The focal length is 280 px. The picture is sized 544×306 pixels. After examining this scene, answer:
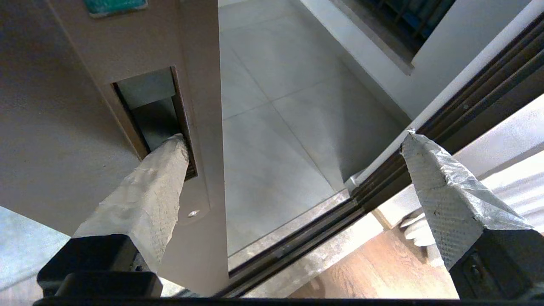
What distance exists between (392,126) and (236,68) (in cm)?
95.1

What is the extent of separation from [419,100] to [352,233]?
0.791 m

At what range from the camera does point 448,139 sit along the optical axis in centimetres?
76.8

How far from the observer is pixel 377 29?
4.868 feet

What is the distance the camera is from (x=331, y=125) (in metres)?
1.503

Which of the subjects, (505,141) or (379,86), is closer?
(505,141)

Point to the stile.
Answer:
(133, 46)

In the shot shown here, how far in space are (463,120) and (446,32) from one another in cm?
69.1

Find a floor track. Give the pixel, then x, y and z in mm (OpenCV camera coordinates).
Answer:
(297, 246), at (108, 380, 1173)

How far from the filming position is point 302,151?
4.633ft

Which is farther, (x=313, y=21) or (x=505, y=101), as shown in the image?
(x=313, y=21)

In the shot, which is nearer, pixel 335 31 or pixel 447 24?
pixel 447 24

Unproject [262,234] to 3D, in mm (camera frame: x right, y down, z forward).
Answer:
(-43, 341, 1215)

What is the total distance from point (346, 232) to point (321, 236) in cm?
11.0

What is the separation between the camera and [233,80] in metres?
1.554

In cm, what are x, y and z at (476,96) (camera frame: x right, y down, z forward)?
(49.9, -14.9, 66.9)

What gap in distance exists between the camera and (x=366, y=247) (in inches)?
46.45

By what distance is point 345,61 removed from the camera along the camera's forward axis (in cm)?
171.0

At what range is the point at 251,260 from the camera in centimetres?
116.2
